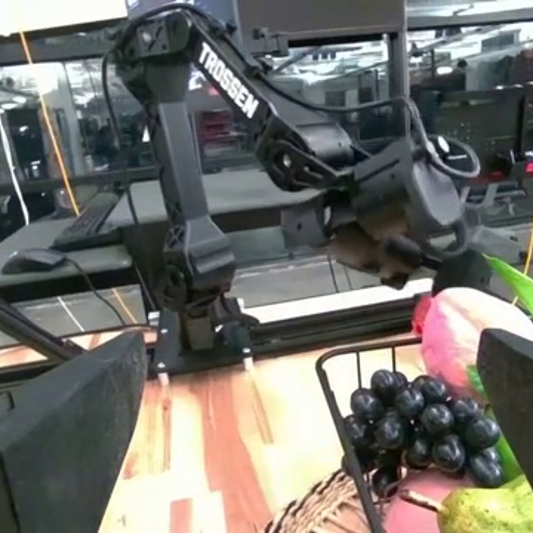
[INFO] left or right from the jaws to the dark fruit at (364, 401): Right
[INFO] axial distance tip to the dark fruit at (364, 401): 209 mm
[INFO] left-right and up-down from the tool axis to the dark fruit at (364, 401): Right by 58 mm / down by 170 mm
